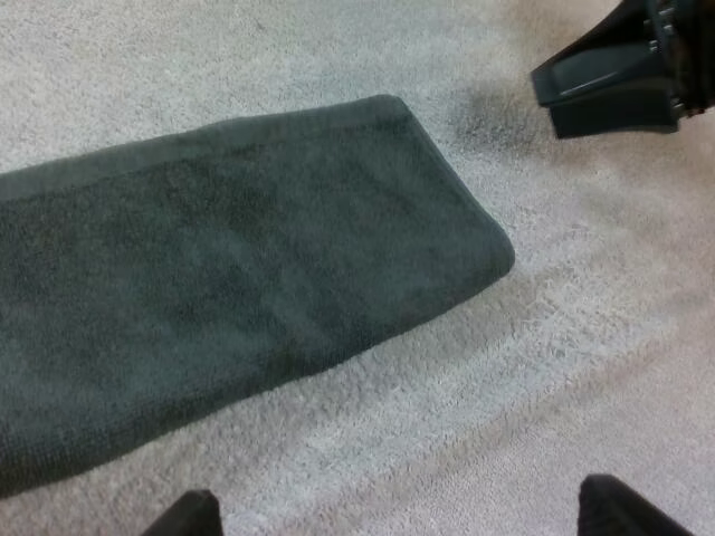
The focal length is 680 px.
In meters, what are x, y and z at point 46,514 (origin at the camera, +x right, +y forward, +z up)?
(-0.116, 0.244, -0.083)

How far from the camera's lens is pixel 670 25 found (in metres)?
0.343

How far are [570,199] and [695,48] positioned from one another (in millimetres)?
118

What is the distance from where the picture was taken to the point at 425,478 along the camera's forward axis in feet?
1.033

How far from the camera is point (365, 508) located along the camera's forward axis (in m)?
0.297

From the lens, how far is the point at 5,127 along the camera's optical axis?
294 millimetres

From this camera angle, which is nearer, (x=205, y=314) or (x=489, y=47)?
(x=205, y=314)

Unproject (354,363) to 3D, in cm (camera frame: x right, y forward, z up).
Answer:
(-0.8, 32.2, -3.9)

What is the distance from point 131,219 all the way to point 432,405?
0.541 feet

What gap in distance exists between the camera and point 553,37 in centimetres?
50.4

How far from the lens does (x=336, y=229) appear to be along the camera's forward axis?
1.144ft

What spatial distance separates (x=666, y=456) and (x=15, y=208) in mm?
353

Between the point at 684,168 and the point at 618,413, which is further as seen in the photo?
the point at 684,168

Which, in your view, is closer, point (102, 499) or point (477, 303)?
point (102, 499)

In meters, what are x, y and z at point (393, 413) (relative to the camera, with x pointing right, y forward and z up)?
(0.010, 0.321, -0.063)

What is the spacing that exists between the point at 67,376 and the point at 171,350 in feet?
0.134

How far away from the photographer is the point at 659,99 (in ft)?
1.223

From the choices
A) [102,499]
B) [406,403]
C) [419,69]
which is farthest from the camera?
[419,69]

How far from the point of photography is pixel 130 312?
286mm

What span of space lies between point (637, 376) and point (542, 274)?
0.268 ft

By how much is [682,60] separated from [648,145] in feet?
0.505

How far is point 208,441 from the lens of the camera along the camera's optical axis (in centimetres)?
27.8

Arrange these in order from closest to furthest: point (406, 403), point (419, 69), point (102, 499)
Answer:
point (102, 499), point (406, 403), point (419, 69)
